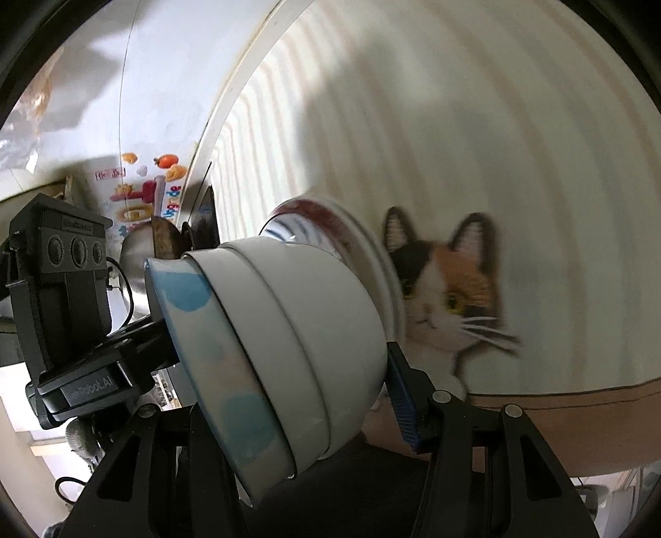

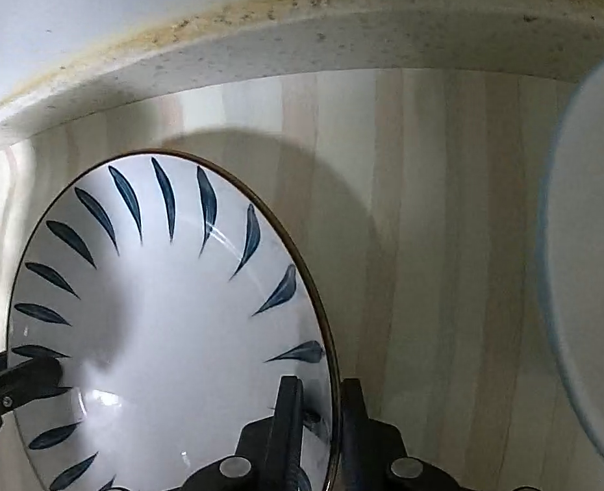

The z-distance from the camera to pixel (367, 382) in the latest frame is 12.8 cm.
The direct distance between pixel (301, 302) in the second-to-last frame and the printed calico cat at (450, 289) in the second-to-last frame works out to 11.6 cm.
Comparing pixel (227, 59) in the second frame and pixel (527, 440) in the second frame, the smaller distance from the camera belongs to pixel (527, 440) in the second frame.
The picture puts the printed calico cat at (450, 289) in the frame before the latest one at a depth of 15.5 cm.
